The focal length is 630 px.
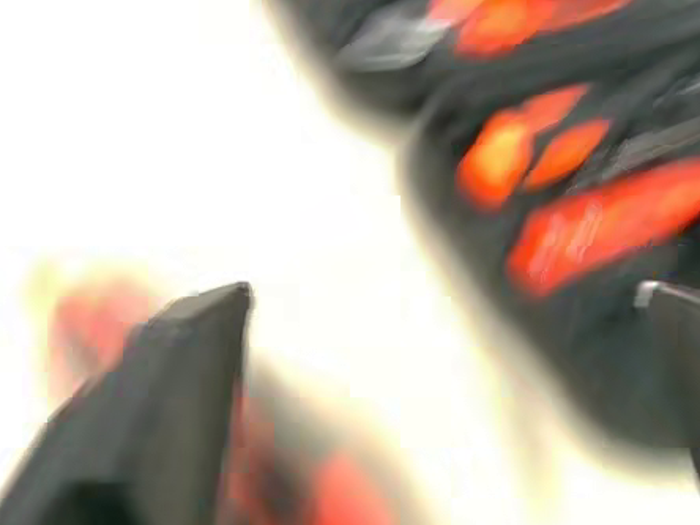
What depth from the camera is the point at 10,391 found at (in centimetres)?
16.0

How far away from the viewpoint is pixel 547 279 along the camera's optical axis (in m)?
0.17

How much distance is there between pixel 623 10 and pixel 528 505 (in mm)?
200

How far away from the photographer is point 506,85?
0.20 meters

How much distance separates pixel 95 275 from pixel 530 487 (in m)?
0.13

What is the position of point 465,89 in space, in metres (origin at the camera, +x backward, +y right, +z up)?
(-0.203, 0.038, 0.057)

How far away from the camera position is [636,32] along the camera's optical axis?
0.23 meters

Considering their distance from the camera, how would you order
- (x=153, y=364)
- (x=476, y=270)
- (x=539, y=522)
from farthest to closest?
(x=476, y=270)
(x=539, y=522)
(x=153, y=364)

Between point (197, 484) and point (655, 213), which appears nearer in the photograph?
point (197, 484)

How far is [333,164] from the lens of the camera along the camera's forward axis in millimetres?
209

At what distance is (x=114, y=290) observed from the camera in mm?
177

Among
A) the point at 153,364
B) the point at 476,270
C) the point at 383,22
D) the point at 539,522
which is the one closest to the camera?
the point at 153,364

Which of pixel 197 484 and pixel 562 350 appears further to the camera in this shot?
pixel 562 350

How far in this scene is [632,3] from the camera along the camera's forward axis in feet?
0.81

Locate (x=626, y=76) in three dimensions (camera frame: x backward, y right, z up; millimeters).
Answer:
(-221, 101, 69)

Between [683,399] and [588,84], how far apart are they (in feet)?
0.51

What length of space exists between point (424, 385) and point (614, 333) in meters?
0.05

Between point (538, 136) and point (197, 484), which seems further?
point (538, 136)

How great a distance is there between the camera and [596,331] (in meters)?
0.16

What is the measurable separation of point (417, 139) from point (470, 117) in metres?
0.02

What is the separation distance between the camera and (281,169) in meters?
0.21

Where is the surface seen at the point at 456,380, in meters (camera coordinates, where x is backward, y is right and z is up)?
(-0.164, 0.028, -0.032)

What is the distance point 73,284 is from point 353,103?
111mm
